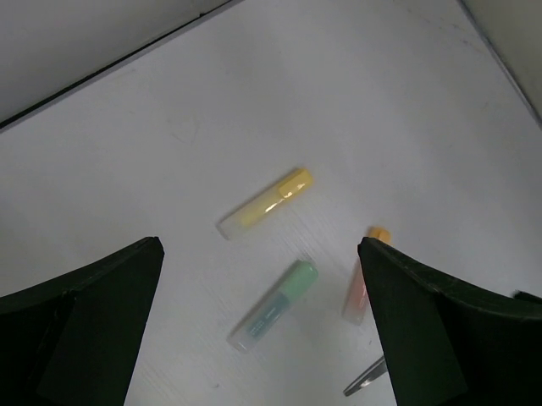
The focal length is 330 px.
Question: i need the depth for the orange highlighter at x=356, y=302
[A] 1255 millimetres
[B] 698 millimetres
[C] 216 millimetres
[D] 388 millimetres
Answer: D

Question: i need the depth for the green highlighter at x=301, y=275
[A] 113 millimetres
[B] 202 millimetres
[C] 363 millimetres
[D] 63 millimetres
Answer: C

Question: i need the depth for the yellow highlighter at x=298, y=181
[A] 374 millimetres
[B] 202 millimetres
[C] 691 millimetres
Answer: A

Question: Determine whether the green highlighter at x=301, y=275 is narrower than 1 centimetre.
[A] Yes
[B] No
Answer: B

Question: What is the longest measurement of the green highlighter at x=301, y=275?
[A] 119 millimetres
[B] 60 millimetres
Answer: A

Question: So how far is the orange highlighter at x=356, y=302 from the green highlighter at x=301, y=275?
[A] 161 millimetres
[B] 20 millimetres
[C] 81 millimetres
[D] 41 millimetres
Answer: C

